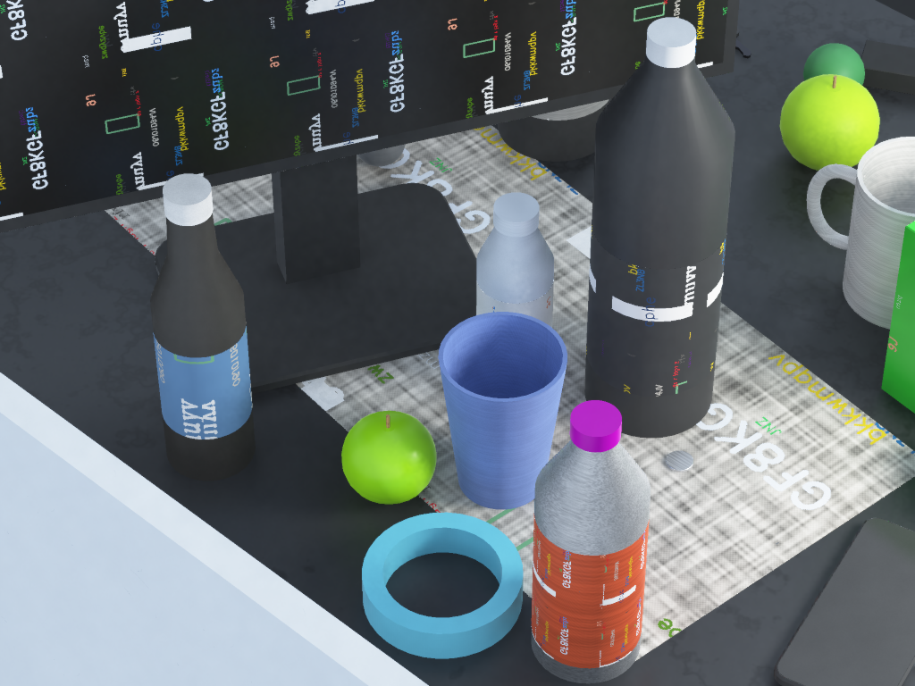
The cup seen at (x=501, y=428) and the monitor seen at (x=306, y=125) sit about 0.3 m from each other.
From the camera's viewpoint, the farther of the point at (x=507, y=180) and the cup seen at (x=501, y=428) is the point at (x=507, y=180).
Along the camera's viewing axis, the bottle seen at (x=658, y=239) is 1.7 m out.
Taking depth into account, the point at (x=533, y=385) and the point at (x=507, y=180) are 0.3 m apart.
A straight line from the bottle seen at (x=658, y=239) to the point at (x=37, y=230) would be 0.5 m long.
The point at (x=37, y=230) is at a depth of 2.0 m.
The photo places the point at (x=240, y=291) at a depth of 1.8 m.
In this image, the depth of the monitor seen at (x=306, y=125) is roughly 1.9 m.
